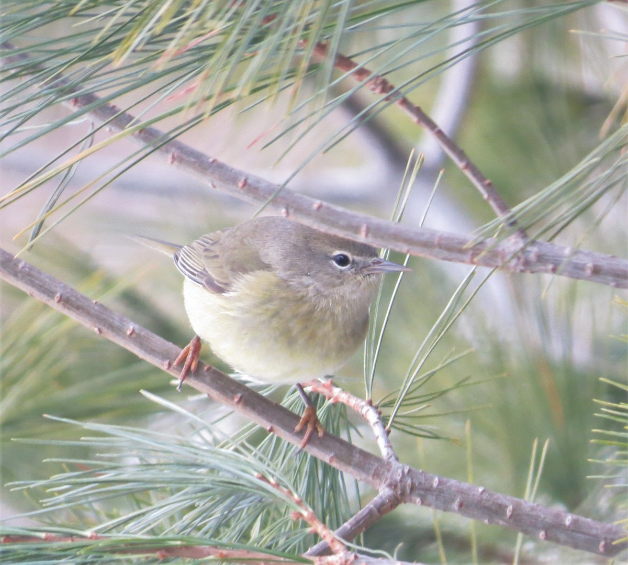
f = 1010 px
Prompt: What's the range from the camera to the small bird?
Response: 35.7 cm

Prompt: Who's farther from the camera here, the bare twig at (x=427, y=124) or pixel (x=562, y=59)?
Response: pixel (x=562, y=59)

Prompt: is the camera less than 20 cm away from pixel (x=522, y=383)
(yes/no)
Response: no

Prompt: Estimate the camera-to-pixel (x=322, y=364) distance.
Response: 33.8 cm

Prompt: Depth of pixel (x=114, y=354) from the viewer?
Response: 44.8 cm

